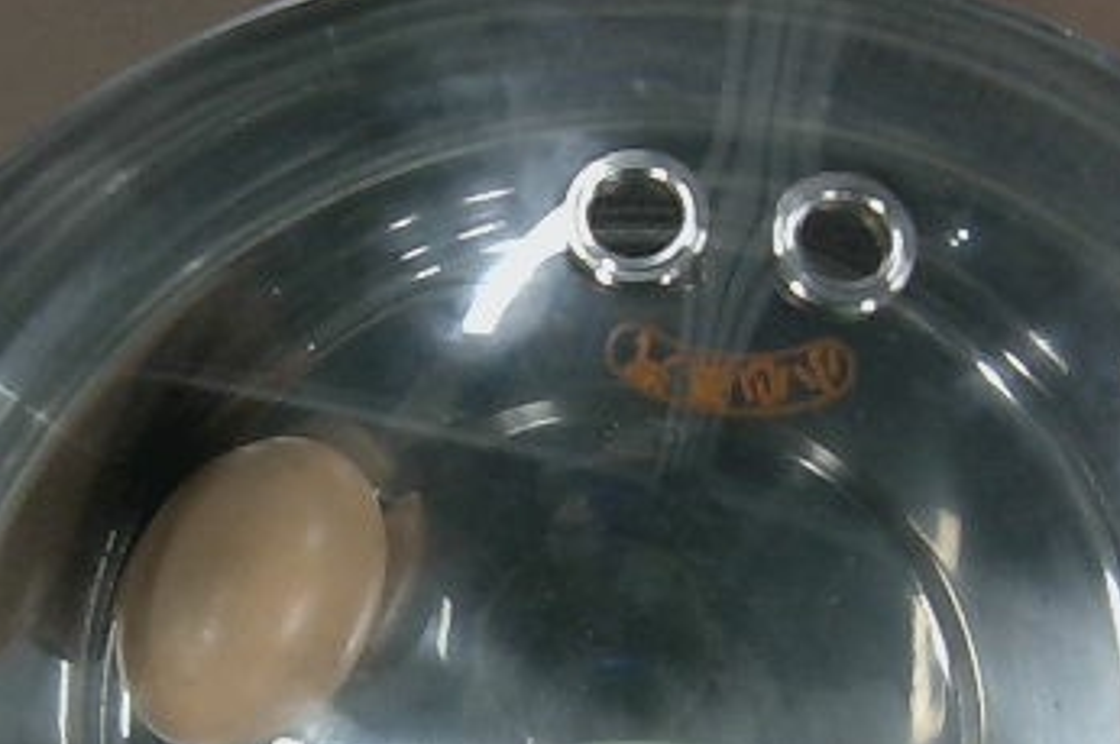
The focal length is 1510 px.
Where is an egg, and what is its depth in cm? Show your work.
Pixel: (250, 587)
Edge pixels: (140, 539), (360, 649)
Size in the image = sqrt((360 - 140)^2 + (649 - 539)^2) = 246 px
Actual size ≈ 4.0 cm
Distance = focal length * actual size / size in the image = 1510 * 4.0 / 246 = 24.6 cm
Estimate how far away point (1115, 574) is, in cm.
24.5
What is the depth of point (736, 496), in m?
0.267
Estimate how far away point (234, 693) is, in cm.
24.8
